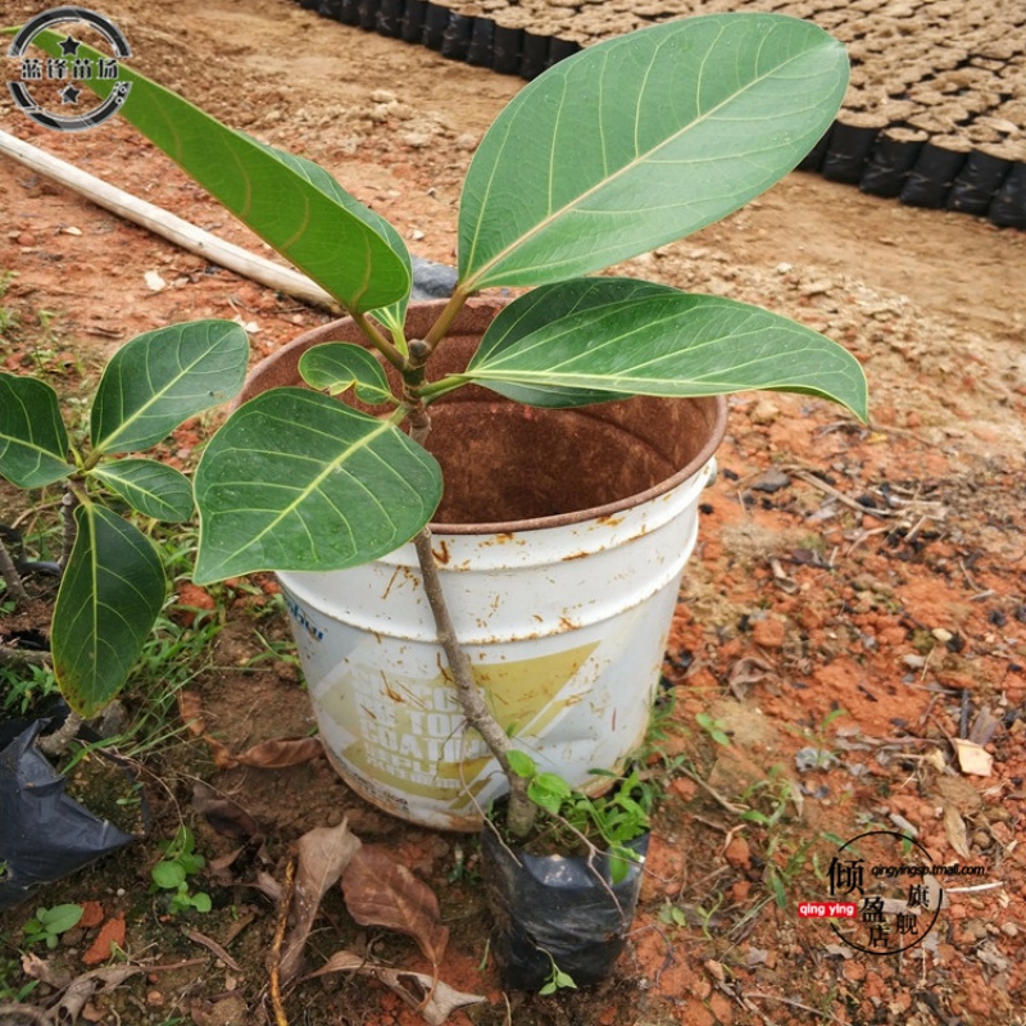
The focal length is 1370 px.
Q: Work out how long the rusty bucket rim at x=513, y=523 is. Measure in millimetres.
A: 264 mm
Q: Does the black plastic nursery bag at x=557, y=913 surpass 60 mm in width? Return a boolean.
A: true
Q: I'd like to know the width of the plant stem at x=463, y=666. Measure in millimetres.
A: 11 mm
